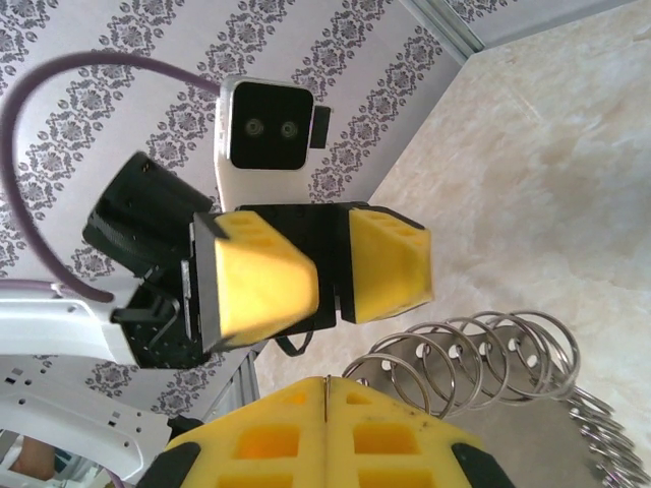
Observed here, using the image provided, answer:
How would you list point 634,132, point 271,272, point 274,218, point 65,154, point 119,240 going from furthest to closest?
point 65,154 > point 634,132 > point 119,240 > point 274,218 > point 271,272

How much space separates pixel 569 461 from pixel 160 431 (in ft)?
1.345

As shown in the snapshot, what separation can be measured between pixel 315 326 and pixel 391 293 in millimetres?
56

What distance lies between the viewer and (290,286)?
5.13 inches

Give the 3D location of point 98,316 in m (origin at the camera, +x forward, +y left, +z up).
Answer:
(0.293, 0.168, -0.051)

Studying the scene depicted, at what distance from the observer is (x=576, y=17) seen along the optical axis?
0.529m

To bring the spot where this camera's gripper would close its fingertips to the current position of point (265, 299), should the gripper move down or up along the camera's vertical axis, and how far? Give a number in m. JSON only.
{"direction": "up", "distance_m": 0.018}

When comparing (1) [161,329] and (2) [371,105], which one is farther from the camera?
(2) [371,105]

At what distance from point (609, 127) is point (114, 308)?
1.511 feet

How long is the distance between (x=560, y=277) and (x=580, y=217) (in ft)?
0.196

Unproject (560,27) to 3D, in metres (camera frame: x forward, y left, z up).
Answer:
(0.532, -0.316, 0.296)

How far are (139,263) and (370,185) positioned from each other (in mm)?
574

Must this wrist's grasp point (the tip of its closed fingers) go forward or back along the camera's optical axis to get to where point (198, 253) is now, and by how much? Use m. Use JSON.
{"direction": "forward", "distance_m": 0.069}

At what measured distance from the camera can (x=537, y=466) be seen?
23.8 centimetres

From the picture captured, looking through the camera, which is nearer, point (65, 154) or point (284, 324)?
point (284, 324)

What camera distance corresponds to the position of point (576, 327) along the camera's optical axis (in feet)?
0.968

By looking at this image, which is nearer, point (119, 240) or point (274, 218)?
point (274, 218)

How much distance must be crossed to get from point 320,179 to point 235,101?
59.0 centimetres

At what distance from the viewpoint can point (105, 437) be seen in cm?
41.4

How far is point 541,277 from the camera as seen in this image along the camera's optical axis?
1.133 feet

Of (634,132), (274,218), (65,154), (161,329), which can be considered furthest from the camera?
(65,154)

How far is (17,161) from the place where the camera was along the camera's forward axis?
24.81 inches

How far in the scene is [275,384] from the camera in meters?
0.647

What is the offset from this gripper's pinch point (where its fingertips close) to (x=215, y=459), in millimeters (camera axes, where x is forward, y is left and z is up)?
(-33, 17, 3)

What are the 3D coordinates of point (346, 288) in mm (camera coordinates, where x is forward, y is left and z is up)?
(210, -11, -21)

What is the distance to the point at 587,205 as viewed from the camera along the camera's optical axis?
346 mm

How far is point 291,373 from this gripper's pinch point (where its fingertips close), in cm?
55.6
